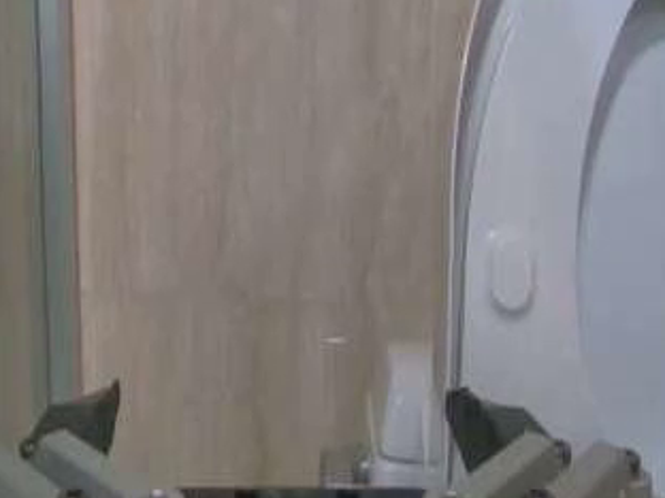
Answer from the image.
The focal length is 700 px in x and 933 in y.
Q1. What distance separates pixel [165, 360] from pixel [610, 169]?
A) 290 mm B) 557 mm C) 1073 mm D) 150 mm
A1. B) 557 mm

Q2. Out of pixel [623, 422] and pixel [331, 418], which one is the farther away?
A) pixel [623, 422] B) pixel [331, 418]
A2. B) pixel [331, 418]

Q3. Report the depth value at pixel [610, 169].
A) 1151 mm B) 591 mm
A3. B) 591 mm

